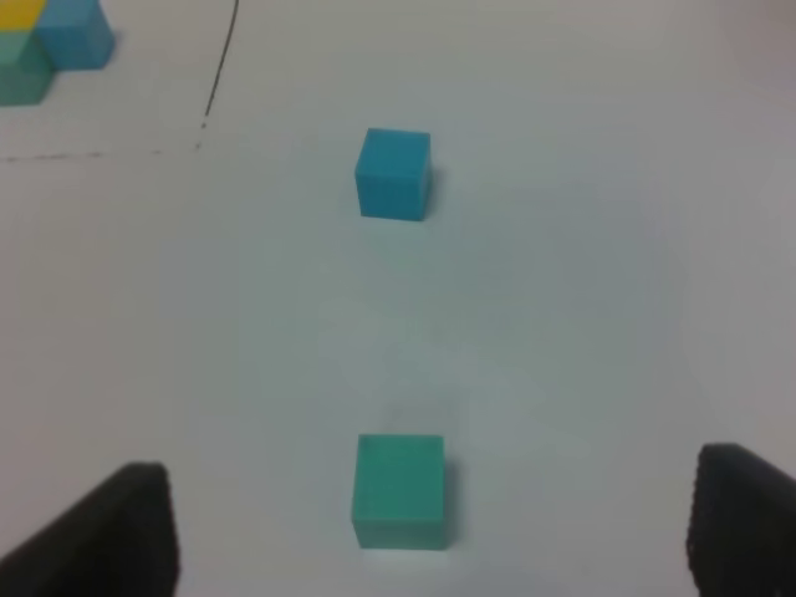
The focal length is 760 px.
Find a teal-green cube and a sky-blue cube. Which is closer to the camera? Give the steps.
Teal-green cube: pixel (398, 491), depth ≈ 31.3 cm
Sky-blue cube: pixel (394, 172), depth ≈ 42.7 cm
Compare the depths: 31.3 < 42.7
Answer: teal-green cube
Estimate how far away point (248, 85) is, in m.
0.535
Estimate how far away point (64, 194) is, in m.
0.468
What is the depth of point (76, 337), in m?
0.403
